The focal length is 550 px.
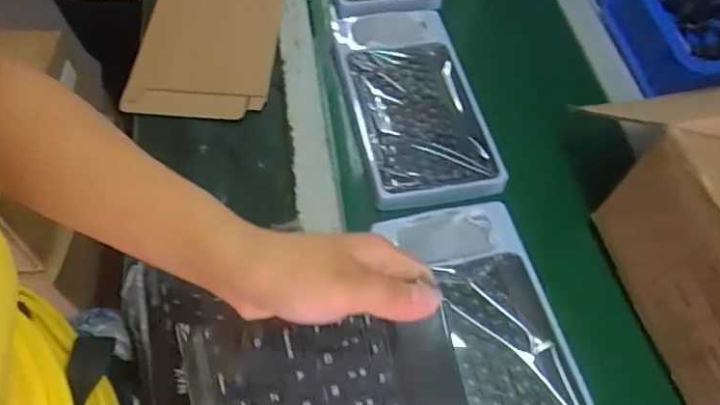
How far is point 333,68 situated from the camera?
807 mm

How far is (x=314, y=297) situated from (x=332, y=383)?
5.5cm

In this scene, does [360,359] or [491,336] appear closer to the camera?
[360,359]

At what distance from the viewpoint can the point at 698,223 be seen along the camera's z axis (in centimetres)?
52.4

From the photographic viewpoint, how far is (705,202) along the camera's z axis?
0.509 metres

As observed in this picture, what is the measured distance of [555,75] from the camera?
6.013 ft

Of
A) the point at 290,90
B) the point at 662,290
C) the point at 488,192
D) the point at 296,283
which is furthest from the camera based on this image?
the point at 290,90

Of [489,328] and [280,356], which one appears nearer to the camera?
[280,356]

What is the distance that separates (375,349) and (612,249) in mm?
456

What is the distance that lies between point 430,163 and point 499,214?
0.356 ft

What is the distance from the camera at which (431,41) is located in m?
0.849

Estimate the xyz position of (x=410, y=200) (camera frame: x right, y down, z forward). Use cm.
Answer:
(6.3, -0.3, 69.2)

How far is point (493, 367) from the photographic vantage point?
1.835 ft

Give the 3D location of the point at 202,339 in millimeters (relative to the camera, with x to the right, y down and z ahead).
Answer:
(-89, 78, 304)

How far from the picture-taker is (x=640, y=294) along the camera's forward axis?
0.620m

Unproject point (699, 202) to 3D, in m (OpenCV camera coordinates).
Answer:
(0.314, 0.001, 0.519)

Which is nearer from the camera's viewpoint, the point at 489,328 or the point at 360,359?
the point at 360,359

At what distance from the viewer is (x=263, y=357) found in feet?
0.987

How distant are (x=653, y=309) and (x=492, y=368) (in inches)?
7.70

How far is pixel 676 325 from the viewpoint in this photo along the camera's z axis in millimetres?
567

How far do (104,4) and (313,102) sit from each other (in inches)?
23.90

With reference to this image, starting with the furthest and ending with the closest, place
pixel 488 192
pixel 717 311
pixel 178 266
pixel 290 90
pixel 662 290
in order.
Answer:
pixel 290 90 → pixel 488 192 → pixel 662 290 → pixel 717 311 → pixel 178 266

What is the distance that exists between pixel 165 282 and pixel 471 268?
331 millimetres
